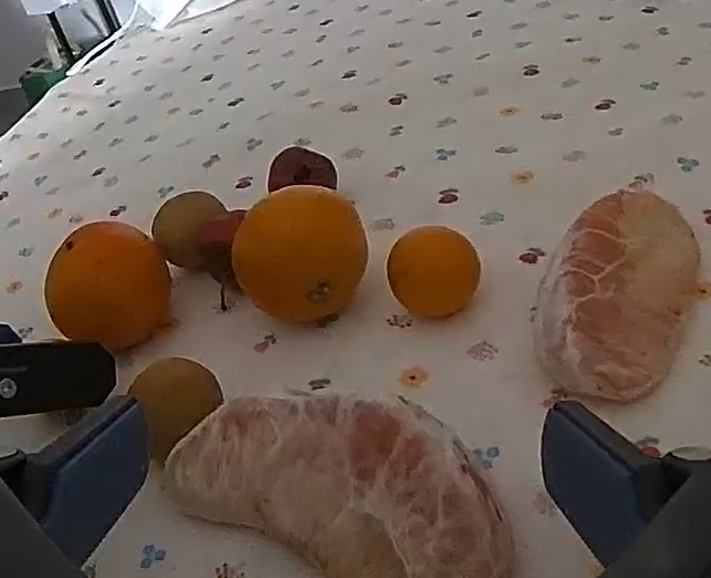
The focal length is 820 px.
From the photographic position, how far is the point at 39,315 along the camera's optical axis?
11.33 inches

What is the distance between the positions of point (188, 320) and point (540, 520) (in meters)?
0.136

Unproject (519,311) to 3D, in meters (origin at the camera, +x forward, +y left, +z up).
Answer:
(0.222, -0.044, -0.006)

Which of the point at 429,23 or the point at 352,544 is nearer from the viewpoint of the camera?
the point at 352,544

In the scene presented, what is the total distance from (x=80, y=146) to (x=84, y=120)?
34 mm

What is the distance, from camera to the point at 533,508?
0.569ft

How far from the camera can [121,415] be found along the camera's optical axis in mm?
121

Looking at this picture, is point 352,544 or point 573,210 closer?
point 352,544

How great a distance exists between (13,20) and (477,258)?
2551 millimetres

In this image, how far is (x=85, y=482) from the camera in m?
0.105

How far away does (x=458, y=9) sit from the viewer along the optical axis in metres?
0.397

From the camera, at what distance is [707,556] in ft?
0.235

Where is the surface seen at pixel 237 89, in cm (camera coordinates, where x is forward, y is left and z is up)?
(39.4, 5.8, 9.7)

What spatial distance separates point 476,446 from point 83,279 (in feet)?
0.419

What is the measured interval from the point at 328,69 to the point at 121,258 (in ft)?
0.582

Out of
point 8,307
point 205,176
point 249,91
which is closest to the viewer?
point 8,307

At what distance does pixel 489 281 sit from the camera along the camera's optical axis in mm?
235

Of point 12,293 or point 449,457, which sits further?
point 12,293

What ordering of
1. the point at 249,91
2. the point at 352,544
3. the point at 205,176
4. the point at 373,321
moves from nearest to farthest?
the point at 352,544 < the point at 373,321 < the point at 205,176 < the point at 249,91

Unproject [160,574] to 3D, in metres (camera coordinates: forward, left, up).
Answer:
(0.186, 0.046, -0.069)

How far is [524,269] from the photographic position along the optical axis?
0.769 feet

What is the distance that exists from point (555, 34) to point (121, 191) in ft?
0.663

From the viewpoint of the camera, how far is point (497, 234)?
25.1 centimetres
